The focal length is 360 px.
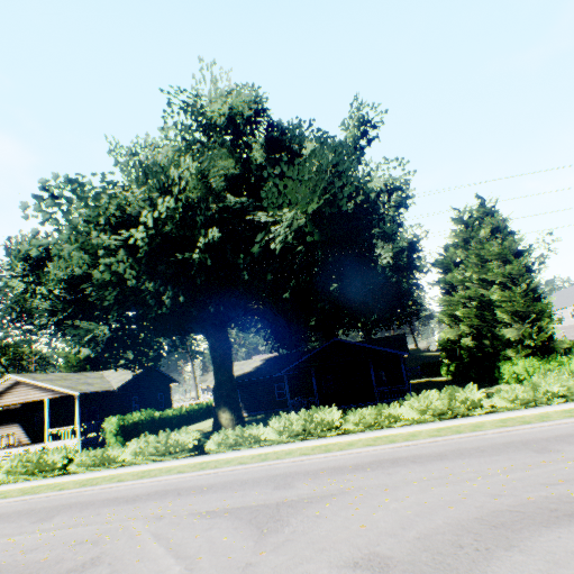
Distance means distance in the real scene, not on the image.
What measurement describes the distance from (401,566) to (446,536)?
1259 millimetres

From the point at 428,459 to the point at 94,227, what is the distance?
18.1 m

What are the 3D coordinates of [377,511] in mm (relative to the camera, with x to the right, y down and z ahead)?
(2093, 5151, 7829)

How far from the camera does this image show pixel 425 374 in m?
55.5

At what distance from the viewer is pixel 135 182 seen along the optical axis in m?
22.6

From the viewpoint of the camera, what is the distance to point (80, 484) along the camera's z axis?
15959 millimetres

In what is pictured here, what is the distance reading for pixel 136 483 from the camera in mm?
14803

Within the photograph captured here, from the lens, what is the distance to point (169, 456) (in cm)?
1823

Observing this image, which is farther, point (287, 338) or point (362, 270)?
point (287, 338)

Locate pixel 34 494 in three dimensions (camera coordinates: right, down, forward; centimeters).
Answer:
(-1063, 882, 1550)

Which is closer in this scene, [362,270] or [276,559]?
[276,559]

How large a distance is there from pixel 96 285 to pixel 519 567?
1978cm

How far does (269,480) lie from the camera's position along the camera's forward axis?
12.0 m

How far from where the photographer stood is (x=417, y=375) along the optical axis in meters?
57.0

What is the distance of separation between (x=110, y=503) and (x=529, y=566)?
500 inches

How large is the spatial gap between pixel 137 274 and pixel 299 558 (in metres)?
16.2

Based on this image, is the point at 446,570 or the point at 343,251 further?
the point at 343,251

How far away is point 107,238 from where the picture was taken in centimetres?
1645

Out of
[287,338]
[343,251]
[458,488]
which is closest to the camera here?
[458,488]

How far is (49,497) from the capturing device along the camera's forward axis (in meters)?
15.1

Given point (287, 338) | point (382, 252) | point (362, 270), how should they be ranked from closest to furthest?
point (362, 270) → point (287, 338) → point (382, 252)

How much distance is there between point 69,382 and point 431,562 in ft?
107

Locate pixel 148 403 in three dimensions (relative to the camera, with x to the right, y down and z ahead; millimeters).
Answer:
(-14248, 12235, 37830)
